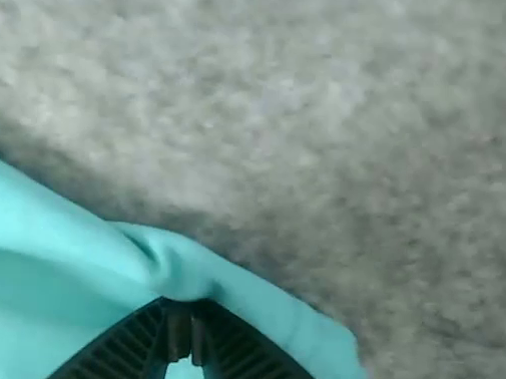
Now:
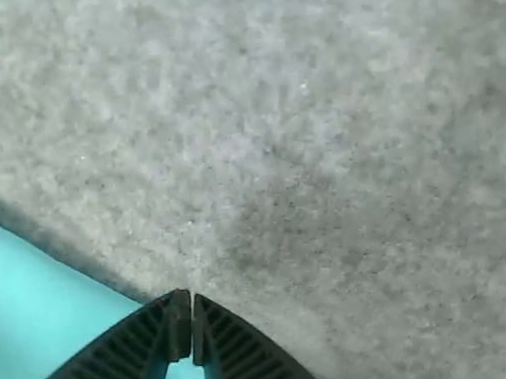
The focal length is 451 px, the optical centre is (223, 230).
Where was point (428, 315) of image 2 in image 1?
[496, 150]
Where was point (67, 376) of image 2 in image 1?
on the gripper
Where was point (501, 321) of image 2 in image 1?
out of view
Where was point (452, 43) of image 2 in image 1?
out of view
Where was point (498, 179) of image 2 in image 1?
out of view
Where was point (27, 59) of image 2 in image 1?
out of view
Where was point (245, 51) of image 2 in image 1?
out of view
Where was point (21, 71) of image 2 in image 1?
out of view
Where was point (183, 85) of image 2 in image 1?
out of view
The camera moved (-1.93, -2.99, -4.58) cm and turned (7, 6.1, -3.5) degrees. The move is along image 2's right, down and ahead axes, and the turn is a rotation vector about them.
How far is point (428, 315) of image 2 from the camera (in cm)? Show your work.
Match in image 1: (496, 150)
Lens distortion: small
Corrected for the turn = (496, 150) rotated by (-7, -6.1, 3.5) degrees = (434, 223)
Disparity in y = 223 − 315 = -92 px
Pixels from centre = 223 − 230 = -7 px
Depth = (focal length × move down − pixels from centre × move ahead) ÷ disparity = (451 × (-2.99) − (-7) × (-4.58)) ÷ (-92) = (-1348.49 − 32.06) ÷ (-92) = -1380.55 ÷ (-92) = 15.0 cm
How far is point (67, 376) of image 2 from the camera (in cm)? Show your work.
Match in image 1: it moves with the camera, so can't triangulate
Depth by eye ≈ 9.3 cm
